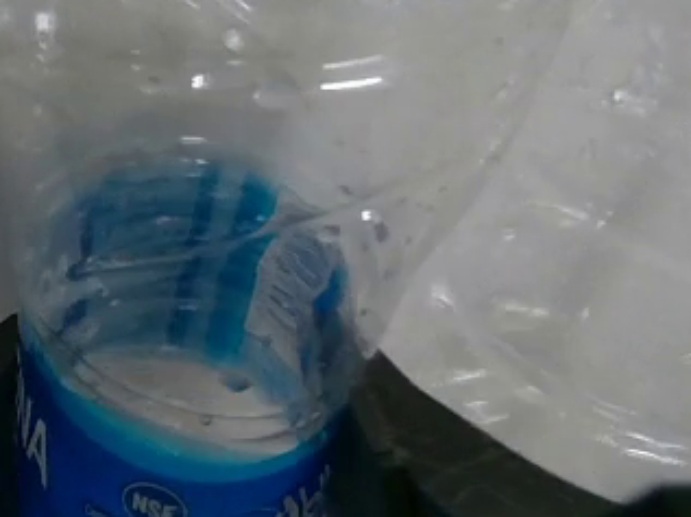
What is the distance between the camera and the spot at column 186, row 476? Roughly is fine.
=> ~96mm
What's the length of the vector from the spot at column 186, row 476 to the spot at column 147, row 18? Roughly is fine.
=> ~70mm
Estimate the camera's range to the spot at column 147, row 18. Roughly is fine.
=> ~127mm
The spot at column 245, row 55 — depth? Roughly is fine.
=> ~136mm
Tell me the distance between the spot at column 314, row 31 and the spot at column 325, row 426. Roughly is fine.
=> ~65mm
For this image, determine the depth of the spot at column 269, row 33. Roughly is fine.
=> ~136mm
how far away is the spot at column 325, row 426 from the camera in this shot
Roughly is fine.
=> ~107mm
I'd like the distance from the camera to the spot at column 232, row 387. Roughly is fine.
=> ~104mm
